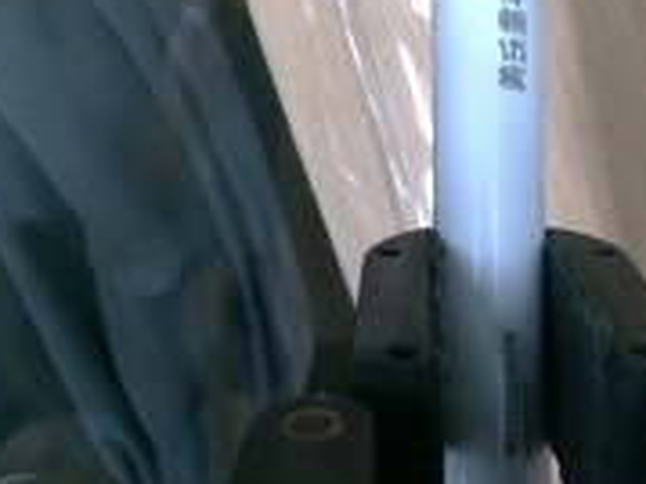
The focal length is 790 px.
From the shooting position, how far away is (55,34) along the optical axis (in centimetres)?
23.3

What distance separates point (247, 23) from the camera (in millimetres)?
185

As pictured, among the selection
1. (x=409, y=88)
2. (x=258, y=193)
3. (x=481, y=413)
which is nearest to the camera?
(x=481, y=413)

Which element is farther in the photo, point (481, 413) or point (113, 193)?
point (113, 193)

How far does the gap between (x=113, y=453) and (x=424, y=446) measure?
0.18 meters

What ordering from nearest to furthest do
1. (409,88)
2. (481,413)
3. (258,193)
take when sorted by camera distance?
(481,413), (409,88), (258,193)

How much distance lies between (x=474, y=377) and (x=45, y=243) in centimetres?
16.6

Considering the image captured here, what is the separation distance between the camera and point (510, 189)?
9.8 centimetres

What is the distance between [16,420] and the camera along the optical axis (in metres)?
0.23

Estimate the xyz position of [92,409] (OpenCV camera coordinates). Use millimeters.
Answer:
(-65, 48, 235)

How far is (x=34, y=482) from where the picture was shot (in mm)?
227

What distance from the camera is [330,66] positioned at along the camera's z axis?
17.9 cm

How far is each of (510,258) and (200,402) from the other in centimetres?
16.3

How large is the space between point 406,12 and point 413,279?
0.10m

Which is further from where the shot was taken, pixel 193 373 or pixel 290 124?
pixel 193 373

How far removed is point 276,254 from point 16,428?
8.4cm

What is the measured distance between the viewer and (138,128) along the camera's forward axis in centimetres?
23.4

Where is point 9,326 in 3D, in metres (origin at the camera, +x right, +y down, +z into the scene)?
(-0.084, 0.023, 0.226)

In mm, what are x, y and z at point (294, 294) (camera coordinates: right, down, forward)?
(-7, 15, 228)

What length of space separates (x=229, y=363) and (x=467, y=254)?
0.15m

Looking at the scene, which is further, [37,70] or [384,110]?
[37,70]

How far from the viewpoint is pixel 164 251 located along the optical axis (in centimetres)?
23.6

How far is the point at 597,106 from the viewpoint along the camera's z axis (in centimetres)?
16.4
